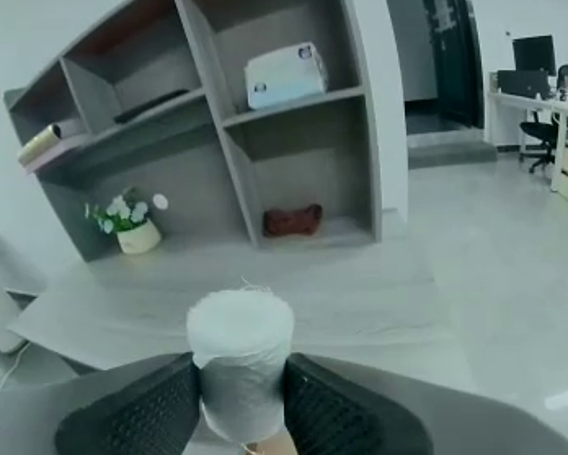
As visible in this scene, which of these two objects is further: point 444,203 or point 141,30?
point 444,203

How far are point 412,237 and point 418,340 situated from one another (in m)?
0.233

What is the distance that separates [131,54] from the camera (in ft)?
1.450

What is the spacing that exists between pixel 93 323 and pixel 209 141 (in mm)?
489

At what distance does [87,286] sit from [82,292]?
28mm

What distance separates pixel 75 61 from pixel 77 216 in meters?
0.482

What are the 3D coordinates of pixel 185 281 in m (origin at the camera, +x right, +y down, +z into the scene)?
(-0.208, 0.116, 0.488)

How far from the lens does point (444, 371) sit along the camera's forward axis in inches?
9.56

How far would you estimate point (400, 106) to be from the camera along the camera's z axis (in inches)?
18.29

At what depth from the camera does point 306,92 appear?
37.9cm

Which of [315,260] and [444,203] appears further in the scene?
[444,203]

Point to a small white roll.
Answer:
(242, 343)

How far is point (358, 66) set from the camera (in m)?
0.355

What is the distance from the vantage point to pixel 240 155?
486mm

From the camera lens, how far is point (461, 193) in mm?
1853

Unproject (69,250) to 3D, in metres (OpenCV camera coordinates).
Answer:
(-0.905, 0.098, 0.809)

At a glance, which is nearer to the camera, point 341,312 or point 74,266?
point 341,312

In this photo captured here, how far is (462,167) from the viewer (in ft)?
7.428
